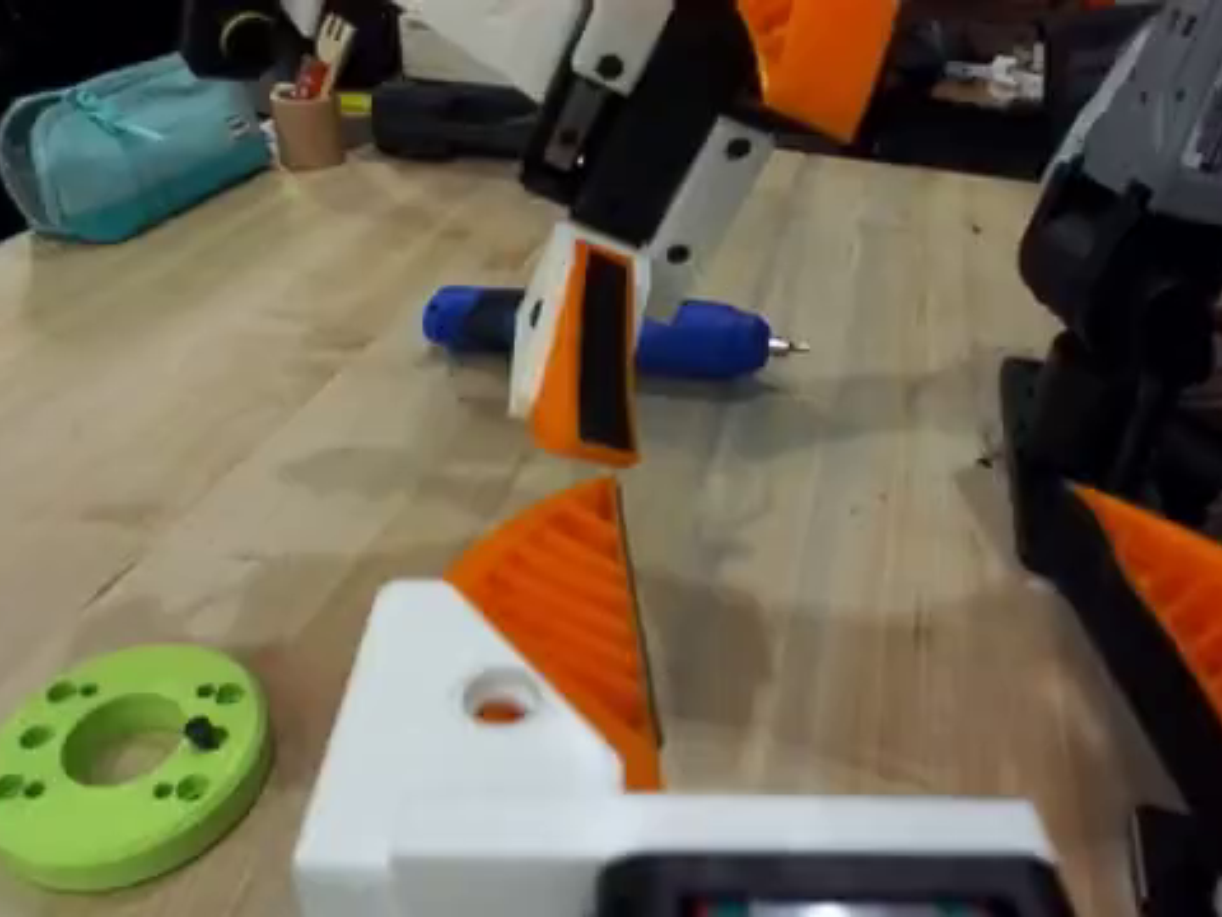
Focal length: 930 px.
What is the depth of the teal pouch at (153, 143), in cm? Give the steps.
Actual span ≈ 20.7 cm
Edge pixels: (7, 189), (255, 113)
Span in the image = √((255 − 7)² + (189 − 113)²) = 259 px
Depth = focal length × actual span / span in the image = 930 × 20.7 / 259 = 74.3 cm
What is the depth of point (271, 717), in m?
0.34
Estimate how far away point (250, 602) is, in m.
0.39
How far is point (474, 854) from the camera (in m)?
0.09
